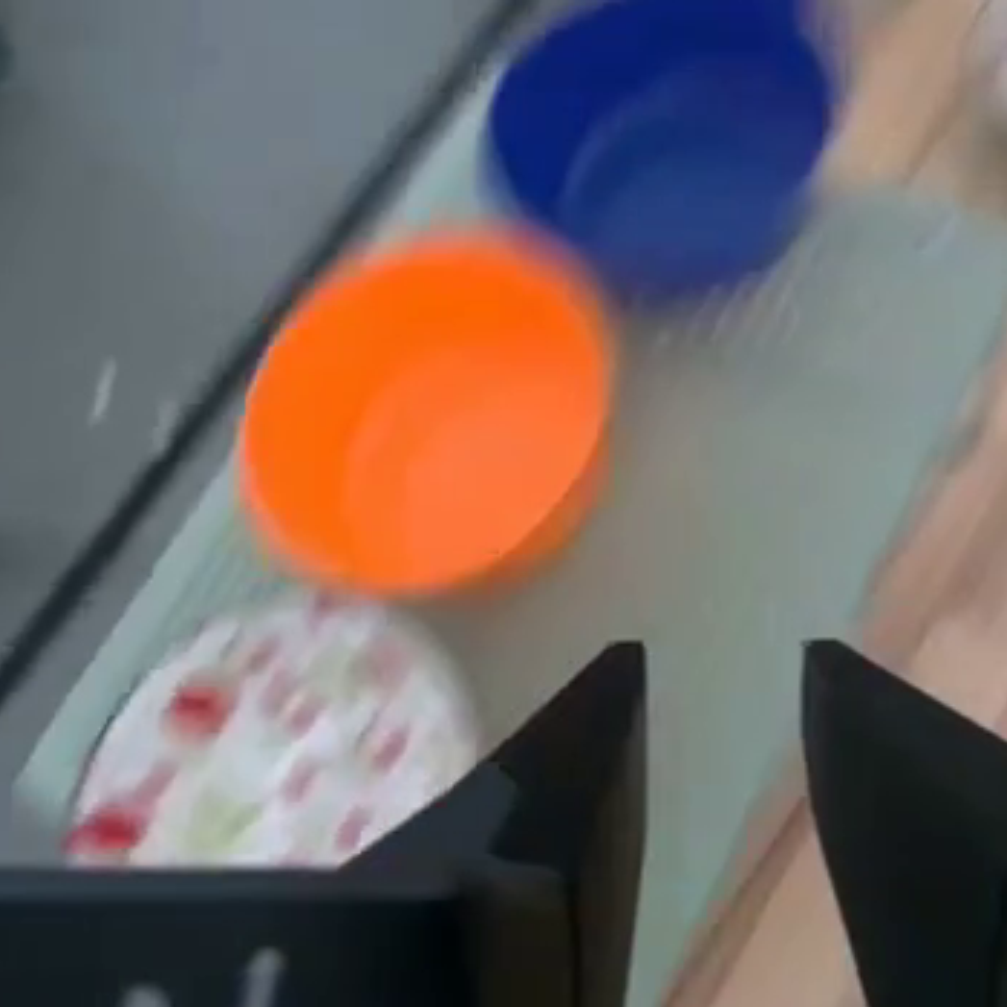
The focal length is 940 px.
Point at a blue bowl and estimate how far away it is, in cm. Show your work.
Position in the image: (659, 111)
Endpoints: (491, 148), (820, 148)
Apparent span = 820 - 491 = 329 px
True span ≈ 11.4 cm
Distance from the camera = focal length · true span / apparent span = 940 · 11.4 / 329 = 32.6 cm
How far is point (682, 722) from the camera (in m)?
0.271
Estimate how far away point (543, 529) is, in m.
0.273
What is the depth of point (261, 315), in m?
1.673
